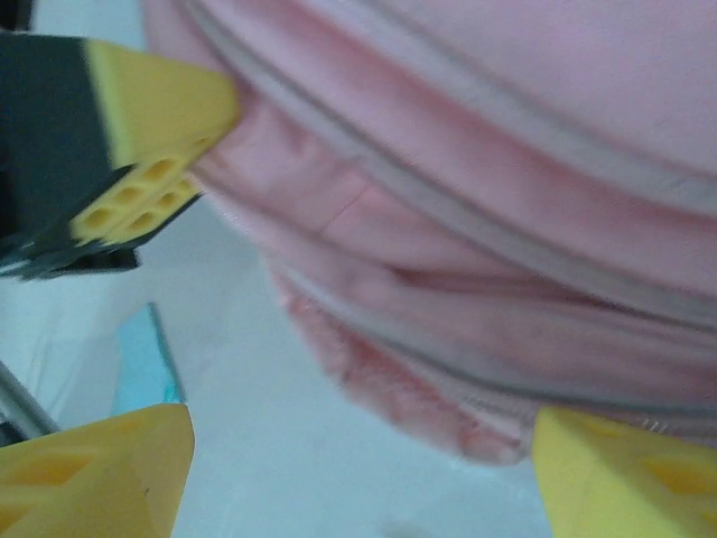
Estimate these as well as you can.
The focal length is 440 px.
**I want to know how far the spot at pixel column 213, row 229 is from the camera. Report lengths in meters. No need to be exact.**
0.28

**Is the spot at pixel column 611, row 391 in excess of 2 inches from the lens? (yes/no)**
yes

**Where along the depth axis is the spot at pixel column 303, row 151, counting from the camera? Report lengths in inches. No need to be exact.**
5

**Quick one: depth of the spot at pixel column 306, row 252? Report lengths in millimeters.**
127

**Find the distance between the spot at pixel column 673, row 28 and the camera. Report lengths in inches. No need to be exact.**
3

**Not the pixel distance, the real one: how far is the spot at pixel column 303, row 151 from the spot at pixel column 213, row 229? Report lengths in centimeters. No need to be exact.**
17

